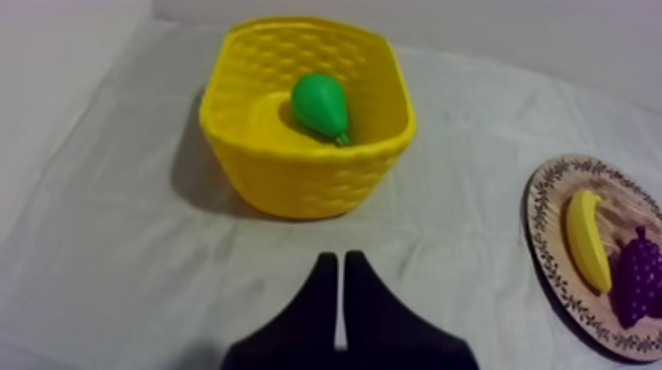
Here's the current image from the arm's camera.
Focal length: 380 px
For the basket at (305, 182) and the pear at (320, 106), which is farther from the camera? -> pear
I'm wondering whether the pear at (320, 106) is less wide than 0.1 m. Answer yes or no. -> Yes.
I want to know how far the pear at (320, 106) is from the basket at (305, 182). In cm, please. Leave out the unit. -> 15
